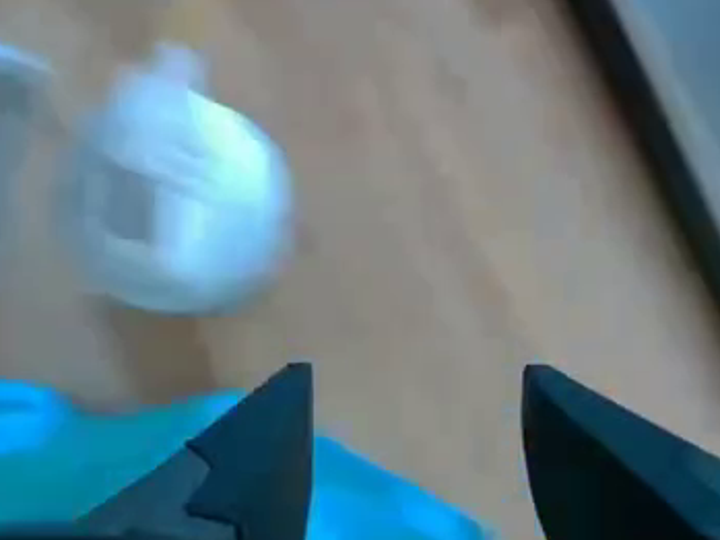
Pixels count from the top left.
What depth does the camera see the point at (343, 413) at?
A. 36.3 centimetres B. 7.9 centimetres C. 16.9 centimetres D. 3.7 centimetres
A. 36.3 centimetres
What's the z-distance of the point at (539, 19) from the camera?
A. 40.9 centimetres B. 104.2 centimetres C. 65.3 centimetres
A. 40.9 centimetres
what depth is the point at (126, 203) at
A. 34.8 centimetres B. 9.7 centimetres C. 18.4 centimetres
A. 34.8 centimetres
